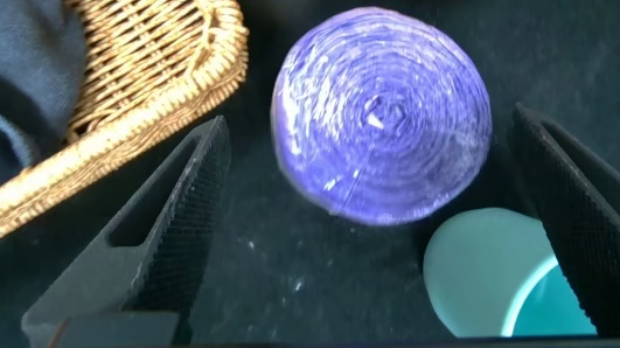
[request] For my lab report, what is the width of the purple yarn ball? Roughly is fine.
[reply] about 6 cm
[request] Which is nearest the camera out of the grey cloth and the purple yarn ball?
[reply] the purple yarn ball
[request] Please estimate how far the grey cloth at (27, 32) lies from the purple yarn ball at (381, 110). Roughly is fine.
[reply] about 15 cm
